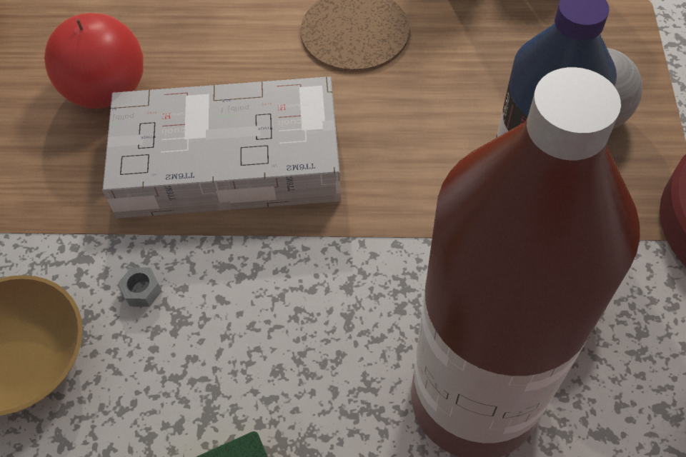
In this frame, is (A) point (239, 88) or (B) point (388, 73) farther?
(B) point (388, 73)

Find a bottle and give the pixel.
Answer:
(522, 268)

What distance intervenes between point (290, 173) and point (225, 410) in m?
0.178

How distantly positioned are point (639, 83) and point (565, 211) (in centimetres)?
36.3

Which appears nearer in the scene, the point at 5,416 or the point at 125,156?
the point at 5,416

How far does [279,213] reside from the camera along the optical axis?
2.059 feet

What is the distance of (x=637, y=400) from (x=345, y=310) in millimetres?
211

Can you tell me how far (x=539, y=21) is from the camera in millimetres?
727

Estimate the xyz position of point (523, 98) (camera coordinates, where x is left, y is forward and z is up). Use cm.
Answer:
(-11.9, 52.7, 8.6)

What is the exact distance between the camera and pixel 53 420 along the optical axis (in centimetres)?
54.6

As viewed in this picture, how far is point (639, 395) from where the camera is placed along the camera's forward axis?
1.788 feet

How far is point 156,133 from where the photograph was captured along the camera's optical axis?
620 millimetres

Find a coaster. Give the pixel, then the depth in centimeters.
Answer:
[354, 33], 72.0 centimeters

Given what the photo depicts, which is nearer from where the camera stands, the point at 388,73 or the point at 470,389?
the point at 470,389

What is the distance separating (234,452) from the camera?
497 millimetres

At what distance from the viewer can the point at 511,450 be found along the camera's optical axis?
52.2 centimetres

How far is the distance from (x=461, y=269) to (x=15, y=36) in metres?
0.567

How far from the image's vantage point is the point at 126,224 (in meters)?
0.626

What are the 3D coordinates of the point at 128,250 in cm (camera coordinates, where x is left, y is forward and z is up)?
(16.5, 61.4, -1.7)
